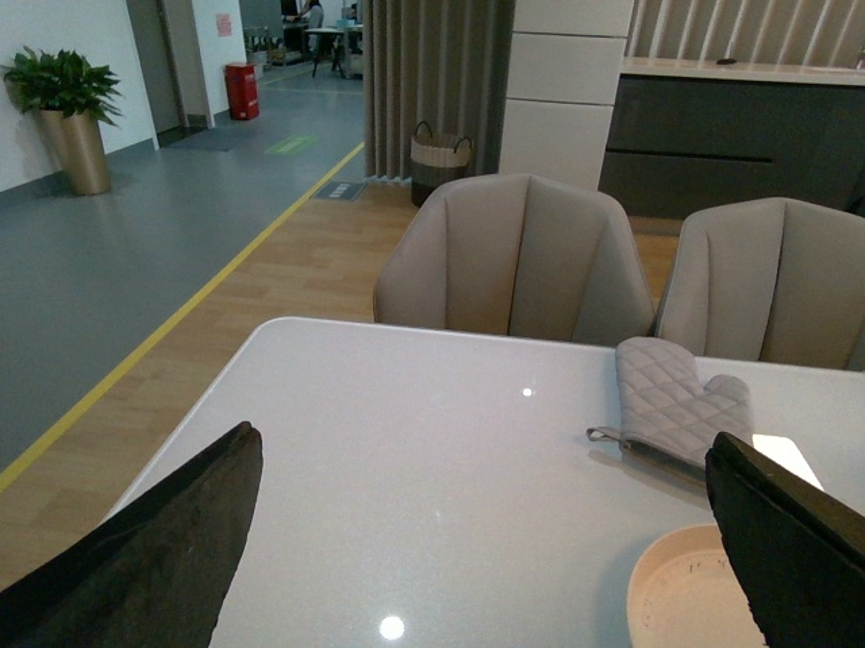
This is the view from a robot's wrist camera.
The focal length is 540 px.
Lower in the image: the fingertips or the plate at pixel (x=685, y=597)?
The plate at pixel (x=685, y=597) is lower in the image.
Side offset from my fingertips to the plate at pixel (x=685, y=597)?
Maybe 8.0 inches to the right.
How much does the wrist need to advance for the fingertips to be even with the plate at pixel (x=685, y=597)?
7.7 inches from the fingertips.
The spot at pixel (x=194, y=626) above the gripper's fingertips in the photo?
No.
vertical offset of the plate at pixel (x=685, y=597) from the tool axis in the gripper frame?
Roughly 13.5 inches down.
